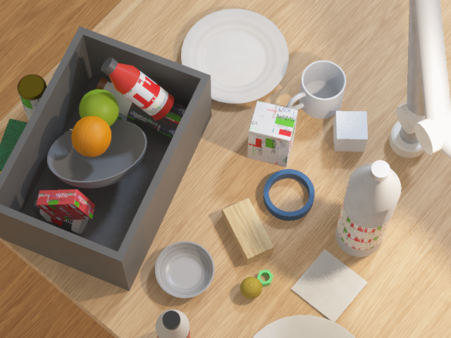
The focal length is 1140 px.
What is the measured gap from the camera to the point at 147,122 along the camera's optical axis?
6.987ft

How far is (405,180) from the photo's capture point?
2.147 metres

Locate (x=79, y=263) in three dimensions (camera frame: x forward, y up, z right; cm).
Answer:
(202.5, -16.7, -25.8)

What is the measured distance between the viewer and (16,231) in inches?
79.01

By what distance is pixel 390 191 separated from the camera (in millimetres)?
1857

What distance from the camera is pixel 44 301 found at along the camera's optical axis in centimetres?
286.0

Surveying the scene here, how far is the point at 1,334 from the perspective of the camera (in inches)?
111.26

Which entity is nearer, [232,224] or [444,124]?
[444,124]

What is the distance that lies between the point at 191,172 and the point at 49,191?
0.285 metres

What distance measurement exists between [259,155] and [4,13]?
4.302ft

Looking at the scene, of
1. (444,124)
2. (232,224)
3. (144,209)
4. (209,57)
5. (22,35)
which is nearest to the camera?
(444,124)

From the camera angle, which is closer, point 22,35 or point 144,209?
point 144,209

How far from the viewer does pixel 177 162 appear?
204.9 cm

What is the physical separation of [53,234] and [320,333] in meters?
0.501

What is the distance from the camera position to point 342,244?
2072 millimetres

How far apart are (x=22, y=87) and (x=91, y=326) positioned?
93.5cm

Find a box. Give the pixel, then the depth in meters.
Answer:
[65,204], 1.986 meters

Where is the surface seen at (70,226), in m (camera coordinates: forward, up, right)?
(2.072, -0.104, -0.281)

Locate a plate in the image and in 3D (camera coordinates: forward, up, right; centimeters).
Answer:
(237, 54), at (224.6, 22.5, 2.3)
